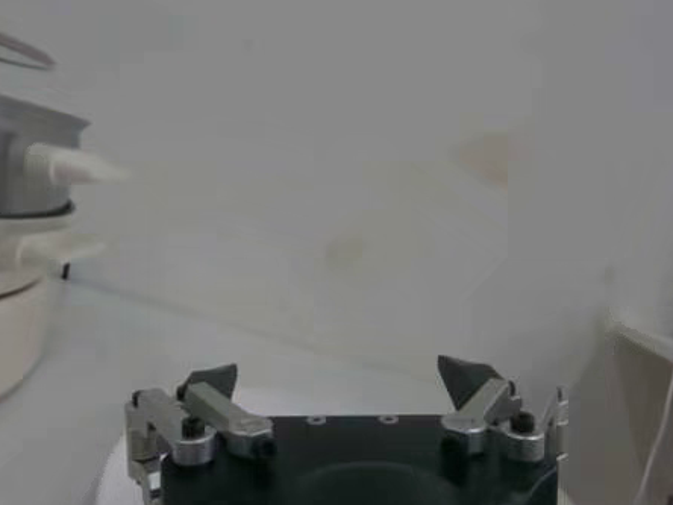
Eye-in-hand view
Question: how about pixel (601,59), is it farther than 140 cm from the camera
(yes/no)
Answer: no

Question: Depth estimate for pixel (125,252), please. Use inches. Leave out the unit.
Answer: 26.5

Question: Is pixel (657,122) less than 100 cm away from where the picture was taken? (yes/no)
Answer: yes

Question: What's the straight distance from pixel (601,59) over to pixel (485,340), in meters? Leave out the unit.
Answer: 0.421

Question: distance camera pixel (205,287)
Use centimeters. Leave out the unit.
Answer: 68.7

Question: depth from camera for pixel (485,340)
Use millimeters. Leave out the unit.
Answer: 727

